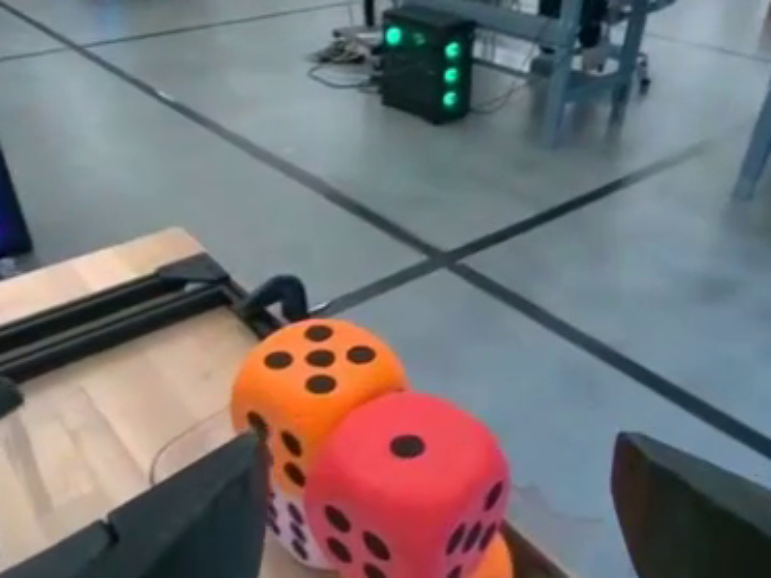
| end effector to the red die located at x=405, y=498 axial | 16.6 centimetres |
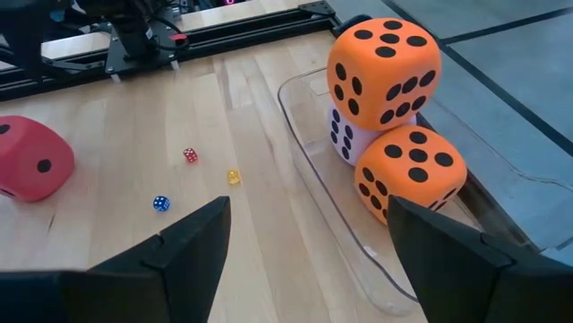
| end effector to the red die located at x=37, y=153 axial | 23.2 centimetres |
